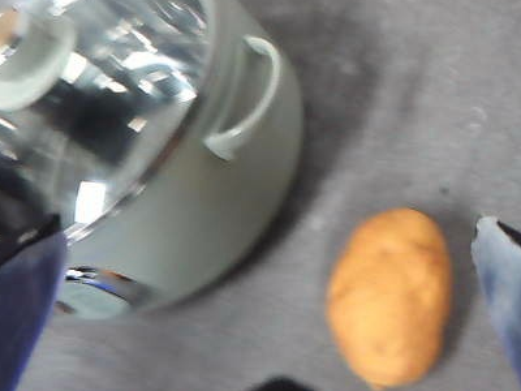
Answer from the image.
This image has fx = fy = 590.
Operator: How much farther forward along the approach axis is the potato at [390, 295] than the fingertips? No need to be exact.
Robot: 0.14 m
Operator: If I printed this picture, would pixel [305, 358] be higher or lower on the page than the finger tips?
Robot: Lower
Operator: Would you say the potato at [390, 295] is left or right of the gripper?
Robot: Right
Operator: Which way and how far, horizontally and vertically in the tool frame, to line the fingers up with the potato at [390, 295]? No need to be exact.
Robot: Right by 0.06 m, down by 0.13 m
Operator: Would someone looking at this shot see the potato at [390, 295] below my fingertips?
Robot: Yes
